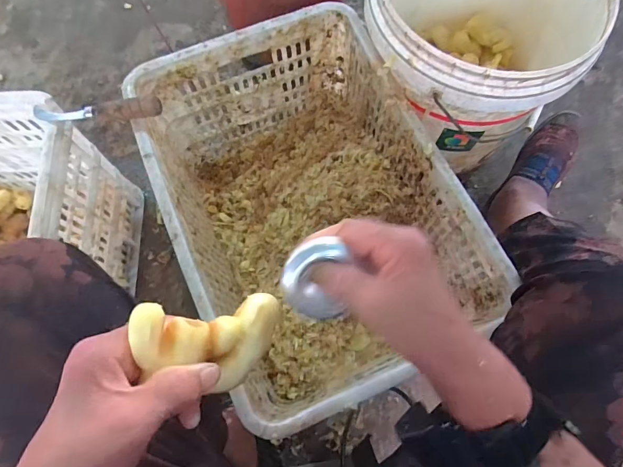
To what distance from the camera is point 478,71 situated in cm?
43.0

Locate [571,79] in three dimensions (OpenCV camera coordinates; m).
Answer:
(0.313, -0.185, 0.448)

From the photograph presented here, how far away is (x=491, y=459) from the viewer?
0.255 m

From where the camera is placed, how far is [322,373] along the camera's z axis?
60.3cm

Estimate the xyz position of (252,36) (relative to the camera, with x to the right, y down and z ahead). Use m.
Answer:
(-0.086, -0.288, 0.563)

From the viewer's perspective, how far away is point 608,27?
0.448 m

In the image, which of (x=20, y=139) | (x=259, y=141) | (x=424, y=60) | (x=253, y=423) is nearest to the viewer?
(x=253, y=423)

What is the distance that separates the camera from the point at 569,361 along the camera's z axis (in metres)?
0.316

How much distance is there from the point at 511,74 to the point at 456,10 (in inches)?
11.49

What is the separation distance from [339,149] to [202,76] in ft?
0.826

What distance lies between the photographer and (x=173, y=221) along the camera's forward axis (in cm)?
47.8

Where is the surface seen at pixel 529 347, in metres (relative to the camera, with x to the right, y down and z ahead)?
(0.198, 0.103, 0.338)

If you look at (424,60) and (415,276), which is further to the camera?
(424,60)

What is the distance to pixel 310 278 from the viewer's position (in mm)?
274

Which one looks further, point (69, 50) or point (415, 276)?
point (69, 50)

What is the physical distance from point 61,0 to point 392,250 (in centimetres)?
111.8

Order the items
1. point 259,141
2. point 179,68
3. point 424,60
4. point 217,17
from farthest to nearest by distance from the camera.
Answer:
1. point 217,17
2. point 259,141
3. point 179,68
4. point 424,60

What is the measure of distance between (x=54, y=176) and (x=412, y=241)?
48.5 centimetres

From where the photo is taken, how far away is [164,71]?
0.555 metres

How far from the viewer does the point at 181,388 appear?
242mm

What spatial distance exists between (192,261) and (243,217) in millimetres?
274

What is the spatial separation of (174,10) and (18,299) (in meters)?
0.848

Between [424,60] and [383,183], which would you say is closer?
[424,60]
